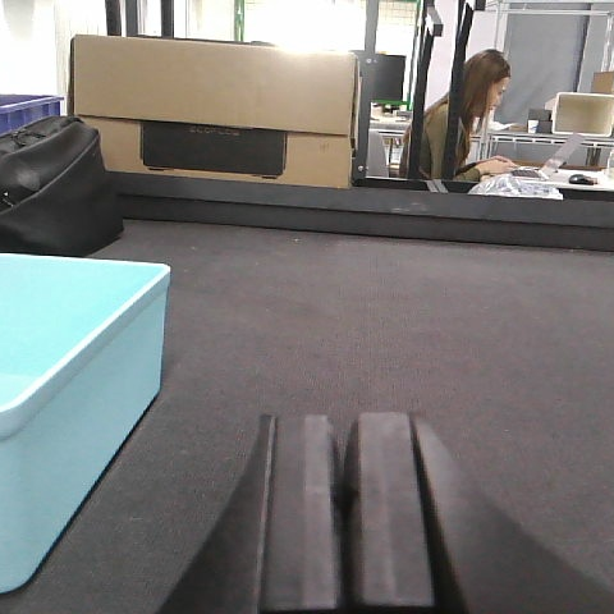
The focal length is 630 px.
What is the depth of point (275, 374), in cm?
54.2
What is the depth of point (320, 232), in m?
1.07
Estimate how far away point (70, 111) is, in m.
1.04
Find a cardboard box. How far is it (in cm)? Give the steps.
Location: (207, 109)
Edges: (73, 100), (355, 119)
Apparent size = √((355 − 73)² + (119 − 100)²) = 283 px
True size ≈ 46.5 cm
Depth = focal length × true size / apparent size = 630 × 46.5 / 283 = 103.5 cm
